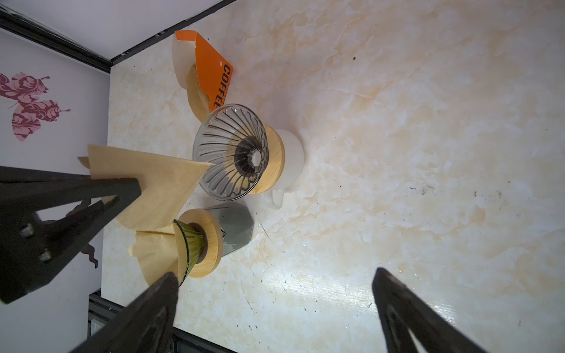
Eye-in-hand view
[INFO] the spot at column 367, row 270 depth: 30.1 centimeters
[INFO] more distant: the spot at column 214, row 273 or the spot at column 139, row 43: the spot at column 139, row 43
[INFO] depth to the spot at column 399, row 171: 29.2 centimeters
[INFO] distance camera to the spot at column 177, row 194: 20.0 centimeters
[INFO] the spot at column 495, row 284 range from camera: 24.1 centimeters
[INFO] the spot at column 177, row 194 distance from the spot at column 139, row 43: 67.4 centimeters
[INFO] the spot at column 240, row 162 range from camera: 29.9 centimeters
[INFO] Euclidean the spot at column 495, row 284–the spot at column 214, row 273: 44.7 centimeters
